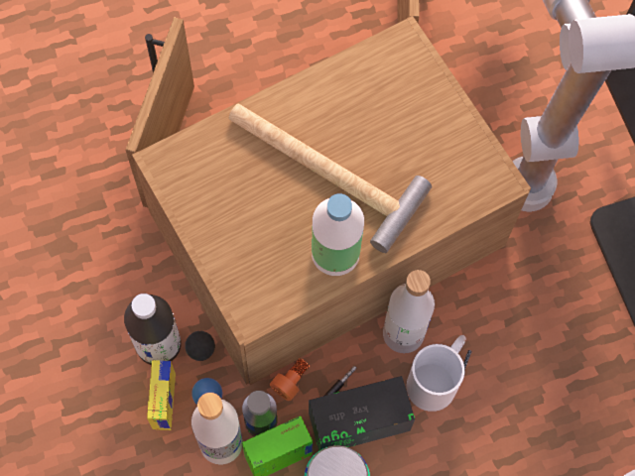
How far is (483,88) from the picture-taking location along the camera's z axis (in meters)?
1.895

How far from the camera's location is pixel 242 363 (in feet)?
5.301

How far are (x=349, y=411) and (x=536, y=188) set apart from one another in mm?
439

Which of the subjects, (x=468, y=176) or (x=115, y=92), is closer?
(x=468, y=176)

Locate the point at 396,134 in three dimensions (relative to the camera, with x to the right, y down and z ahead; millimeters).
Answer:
(107, -140, 1639)

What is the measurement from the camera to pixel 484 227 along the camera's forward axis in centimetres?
164.7

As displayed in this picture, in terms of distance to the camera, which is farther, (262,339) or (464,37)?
(464,37)

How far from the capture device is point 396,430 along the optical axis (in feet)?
5.472

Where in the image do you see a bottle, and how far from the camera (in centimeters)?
(259,413), 157.7 centimeters

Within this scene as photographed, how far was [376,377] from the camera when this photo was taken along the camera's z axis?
5.661ft

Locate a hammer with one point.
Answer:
[341, 178]

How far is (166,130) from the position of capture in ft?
5.808

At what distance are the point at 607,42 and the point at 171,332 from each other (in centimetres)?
68.6

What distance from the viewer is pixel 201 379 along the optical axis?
5.540 feet

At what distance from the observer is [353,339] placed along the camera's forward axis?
5.725 feet

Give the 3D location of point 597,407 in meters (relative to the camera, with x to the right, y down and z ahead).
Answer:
(0.397, 0.239, 1.715)

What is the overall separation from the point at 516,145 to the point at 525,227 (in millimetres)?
136

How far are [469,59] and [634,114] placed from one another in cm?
29.6

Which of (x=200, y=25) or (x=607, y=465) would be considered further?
(x=200, y=25)
